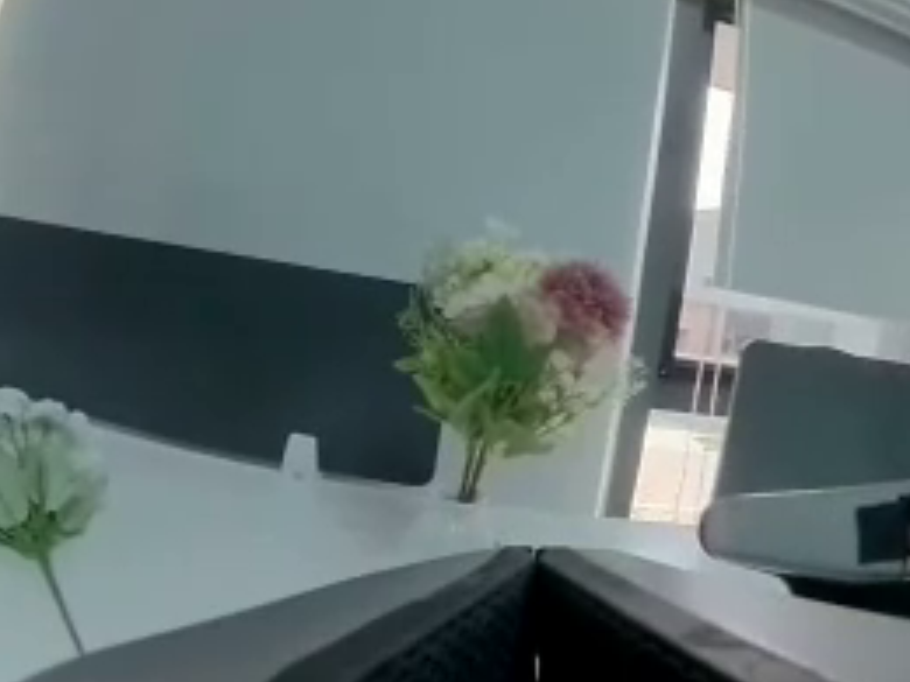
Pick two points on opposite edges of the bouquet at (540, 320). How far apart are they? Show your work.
Real size: about 15.1 cm
Edge pixels: (420, 401), (609, 275)
Apparent size = sqrt((609 - 420)^2 + (401 - 275)^2) = 227 px
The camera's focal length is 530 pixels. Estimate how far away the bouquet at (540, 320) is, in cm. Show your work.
Depth = focal length * real size / apparent size = 530 * 15.1 / 227 = 35.3 cm
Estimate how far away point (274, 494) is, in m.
0.525
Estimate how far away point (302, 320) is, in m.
0.574
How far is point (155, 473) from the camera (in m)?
0.499
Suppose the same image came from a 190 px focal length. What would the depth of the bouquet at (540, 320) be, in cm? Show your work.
Depth = focal length * real size / apparent size = 190 * 15.1 / 227 = 12.6 cm
